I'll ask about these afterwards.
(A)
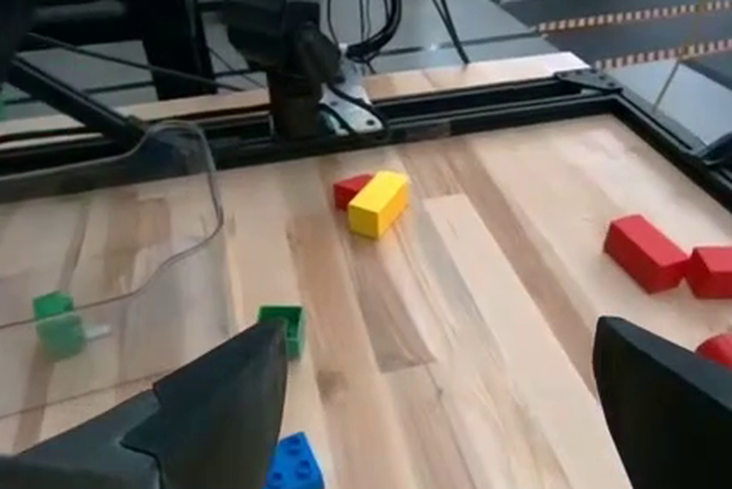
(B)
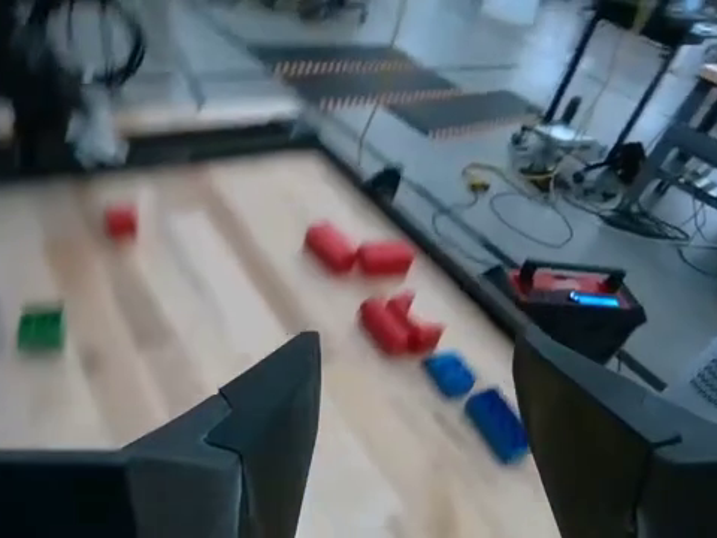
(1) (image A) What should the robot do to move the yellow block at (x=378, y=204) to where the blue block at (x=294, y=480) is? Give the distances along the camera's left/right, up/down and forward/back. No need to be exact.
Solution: 5 centimeters left / 17 centimeters down / 18 centimeters back.
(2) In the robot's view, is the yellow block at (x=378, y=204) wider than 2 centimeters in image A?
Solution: Yes.
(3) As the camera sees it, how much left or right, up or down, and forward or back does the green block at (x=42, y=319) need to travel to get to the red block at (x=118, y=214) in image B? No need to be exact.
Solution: 0 centimeters right / 10 centimeters up / 12 centimeters forward.
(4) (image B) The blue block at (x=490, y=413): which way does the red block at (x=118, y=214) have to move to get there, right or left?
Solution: Right.
